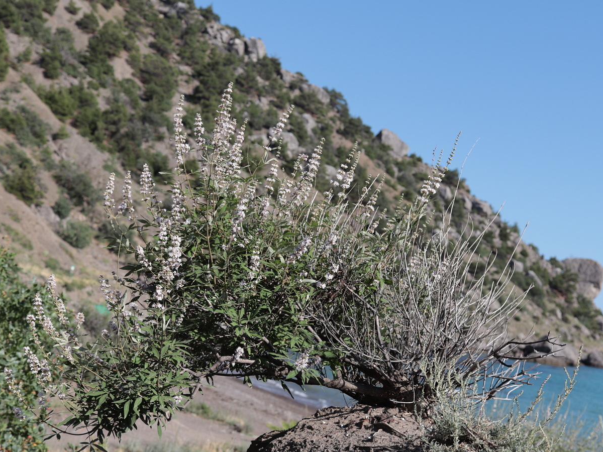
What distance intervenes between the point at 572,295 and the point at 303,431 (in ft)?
268

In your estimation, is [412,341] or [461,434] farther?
[412,341]

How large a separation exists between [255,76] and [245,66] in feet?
19.3

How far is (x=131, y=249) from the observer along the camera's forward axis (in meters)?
3.15

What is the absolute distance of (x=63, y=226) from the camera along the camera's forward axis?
1299 inches

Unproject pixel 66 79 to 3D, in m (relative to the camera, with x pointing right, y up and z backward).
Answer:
(-24.72, 15.42, -47.01)

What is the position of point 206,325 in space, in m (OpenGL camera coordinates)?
(-0.70, -0.73, -3.31)

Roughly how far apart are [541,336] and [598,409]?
50.7 feet

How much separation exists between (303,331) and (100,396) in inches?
54.2

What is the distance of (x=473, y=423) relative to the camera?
3086mm

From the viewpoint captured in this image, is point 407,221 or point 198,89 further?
point 198,89

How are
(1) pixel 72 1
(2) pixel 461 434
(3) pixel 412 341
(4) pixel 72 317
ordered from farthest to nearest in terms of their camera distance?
(1) pixel 72 1 > (4) pixel 72 317 > (3) pixel 412 341 > (2) pixel 461 434

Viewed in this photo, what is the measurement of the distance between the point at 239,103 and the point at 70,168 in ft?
84.8

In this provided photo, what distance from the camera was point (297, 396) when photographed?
25.2 meters

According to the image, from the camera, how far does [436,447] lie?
272 centimetres

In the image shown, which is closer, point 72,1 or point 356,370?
point 356,370

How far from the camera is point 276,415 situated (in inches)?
801

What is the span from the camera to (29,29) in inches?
1900

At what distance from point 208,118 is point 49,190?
71.4 ft

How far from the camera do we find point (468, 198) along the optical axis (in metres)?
77.2

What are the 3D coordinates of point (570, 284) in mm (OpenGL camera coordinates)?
(43341, -9446, -73881)

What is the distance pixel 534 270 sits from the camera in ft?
230

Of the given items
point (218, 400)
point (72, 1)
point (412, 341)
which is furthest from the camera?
point (72, 1)
